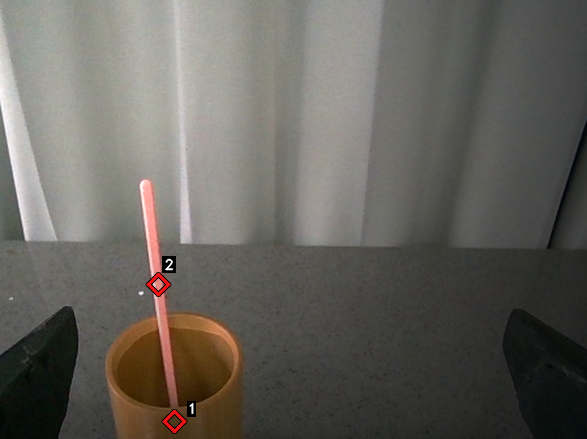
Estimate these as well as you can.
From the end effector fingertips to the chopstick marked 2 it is 24 cm.
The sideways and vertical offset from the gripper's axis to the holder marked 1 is 4 cm left and 17 cm down.
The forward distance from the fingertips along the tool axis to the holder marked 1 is 11 cm.
